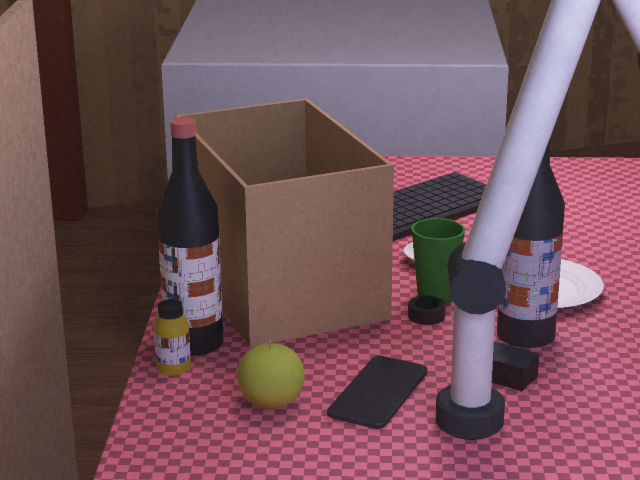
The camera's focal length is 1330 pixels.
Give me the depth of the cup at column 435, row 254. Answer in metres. Close to 1.8 meters.
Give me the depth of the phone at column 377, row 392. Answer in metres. Close to 1.6 meters.
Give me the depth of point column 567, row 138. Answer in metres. Close to 4.6 meters.
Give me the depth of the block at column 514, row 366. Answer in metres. Close to 1.6 meters.
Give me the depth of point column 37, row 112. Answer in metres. Close to 2.3 meters.
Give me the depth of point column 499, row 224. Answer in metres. Close to 1.4 meters.
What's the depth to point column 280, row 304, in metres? About 1.7 meters.
